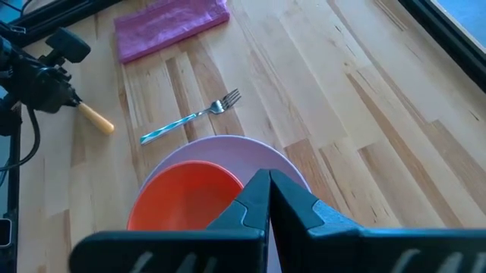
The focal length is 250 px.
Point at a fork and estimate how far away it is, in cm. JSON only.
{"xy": [222, 105], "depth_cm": 41.1}
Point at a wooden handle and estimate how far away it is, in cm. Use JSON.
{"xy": [102, 123], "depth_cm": 43.5}
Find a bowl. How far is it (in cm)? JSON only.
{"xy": [190, 192], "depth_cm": 33.3}
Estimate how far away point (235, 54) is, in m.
0.445
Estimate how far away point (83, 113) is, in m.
0.434
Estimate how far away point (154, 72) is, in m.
0.469
